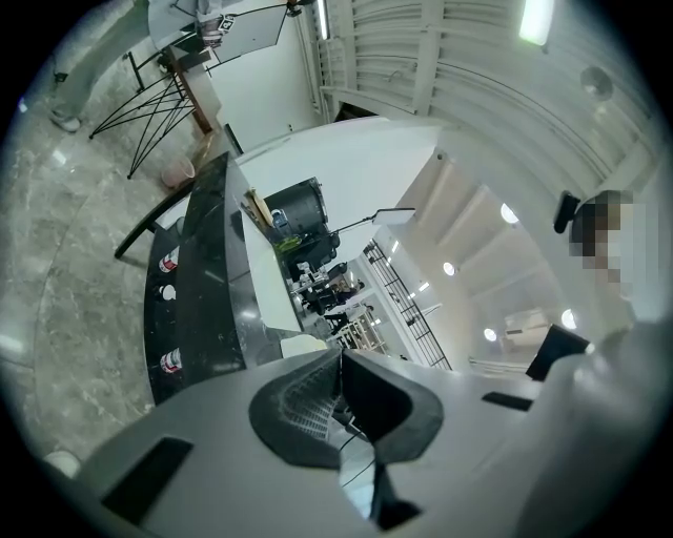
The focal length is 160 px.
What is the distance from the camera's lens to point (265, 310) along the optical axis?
36.1cm

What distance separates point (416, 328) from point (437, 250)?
3658 mm

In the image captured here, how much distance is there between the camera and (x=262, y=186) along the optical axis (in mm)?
1167

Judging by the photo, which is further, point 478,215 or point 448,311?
point 448,311

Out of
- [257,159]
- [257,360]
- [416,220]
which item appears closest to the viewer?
[257,360]

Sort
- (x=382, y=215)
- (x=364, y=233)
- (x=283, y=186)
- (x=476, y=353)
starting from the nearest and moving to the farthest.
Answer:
1. (x=283, y=186)
2. (x=382, y=215)
3. (x=364, y=233)
4. (x=476, y=353)

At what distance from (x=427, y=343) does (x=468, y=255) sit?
3.887 metres

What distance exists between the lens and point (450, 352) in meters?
5.243

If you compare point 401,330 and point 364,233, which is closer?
point 364,233

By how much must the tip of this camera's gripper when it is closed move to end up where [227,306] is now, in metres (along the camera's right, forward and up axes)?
(-0.198, 0.123, -0.009)

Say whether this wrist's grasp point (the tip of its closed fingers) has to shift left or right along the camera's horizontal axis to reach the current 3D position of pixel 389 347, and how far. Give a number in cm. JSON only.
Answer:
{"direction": "right", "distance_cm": 205.1}

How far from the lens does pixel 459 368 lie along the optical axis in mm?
4944

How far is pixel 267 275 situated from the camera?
50.2cm

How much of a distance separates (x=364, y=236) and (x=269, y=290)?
13.321 ft

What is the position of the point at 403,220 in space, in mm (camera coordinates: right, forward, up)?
(724, 1672, 565)

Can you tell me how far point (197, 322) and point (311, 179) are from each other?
1705 mm

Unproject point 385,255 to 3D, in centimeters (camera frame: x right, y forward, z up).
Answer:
(219.9, 733.4, 67.1)

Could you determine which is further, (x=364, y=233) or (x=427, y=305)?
(x=427, y=305)

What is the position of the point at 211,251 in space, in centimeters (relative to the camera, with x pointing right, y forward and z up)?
(-27.0, 28.1, 3.9)

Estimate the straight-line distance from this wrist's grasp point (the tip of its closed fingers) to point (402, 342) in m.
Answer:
6.645

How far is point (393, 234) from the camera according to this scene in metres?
7.384

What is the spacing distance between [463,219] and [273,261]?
679.0 cm

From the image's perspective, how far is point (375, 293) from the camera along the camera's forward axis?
21.262 ft

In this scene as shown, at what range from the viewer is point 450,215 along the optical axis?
5473 mm

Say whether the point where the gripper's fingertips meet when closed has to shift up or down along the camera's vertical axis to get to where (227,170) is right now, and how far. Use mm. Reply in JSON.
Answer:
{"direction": "up", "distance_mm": 399}

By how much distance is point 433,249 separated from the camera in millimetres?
6680

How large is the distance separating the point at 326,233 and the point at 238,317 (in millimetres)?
2079
